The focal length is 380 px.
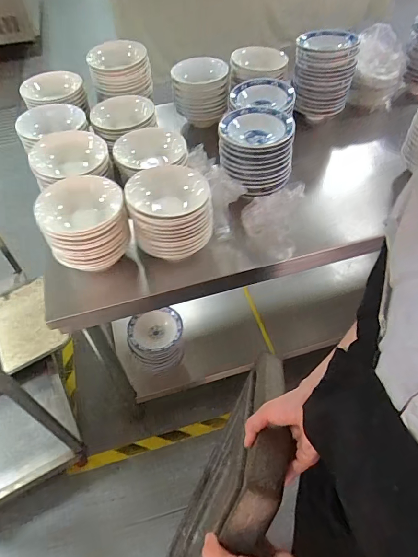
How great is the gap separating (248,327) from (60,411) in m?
0.732

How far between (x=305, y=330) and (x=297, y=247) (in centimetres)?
73.2

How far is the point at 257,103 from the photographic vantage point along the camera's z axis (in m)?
1.060

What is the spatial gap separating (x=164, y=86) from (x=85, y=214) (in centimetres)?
165.4

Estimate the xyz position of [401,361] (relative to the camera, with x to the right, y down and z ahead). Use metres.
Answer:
(0.144, 0.062, 0.284)

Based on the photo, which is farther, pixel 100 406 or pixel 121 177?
pixel 100 406

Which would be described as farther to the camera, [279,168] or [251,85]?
[251,85]

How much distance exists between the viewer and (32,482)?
121.2 cm

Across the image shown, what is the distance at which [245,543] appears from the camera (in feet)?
1.455

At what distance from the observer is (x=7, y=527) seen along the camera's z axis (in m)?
1.299

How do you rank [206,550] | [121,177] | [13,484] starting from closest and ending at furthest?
1. [206,550]
2. [121,177]
3. [13,484]

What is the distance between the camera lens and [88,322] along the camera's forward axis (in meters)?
0.832

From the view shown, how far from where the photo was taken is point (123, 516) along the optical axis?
4.194 ft

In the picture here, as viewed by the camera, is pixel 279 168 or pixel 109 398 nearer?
pixel 279 168

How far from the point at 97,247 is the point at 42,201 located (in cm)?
14.2

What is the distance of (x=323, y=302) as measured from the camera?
152.4cm

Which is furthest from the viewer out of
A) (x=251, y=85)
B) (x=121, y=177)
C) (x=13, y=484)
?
(x=13, y=484)

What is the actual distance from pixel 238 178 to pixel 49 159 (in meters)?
0.434

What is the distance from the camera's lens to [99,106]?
1.047m

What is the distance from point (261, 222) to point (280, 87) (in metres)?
0.474

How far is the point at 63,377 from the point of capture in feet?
5.194

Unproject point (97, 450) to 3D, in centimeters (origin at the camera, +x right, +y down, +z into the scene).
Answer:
(-41.4, 63.6, 140.3)

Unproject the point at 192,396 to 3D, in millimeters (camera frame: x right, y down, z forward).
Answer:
(-65, 466, 1501)
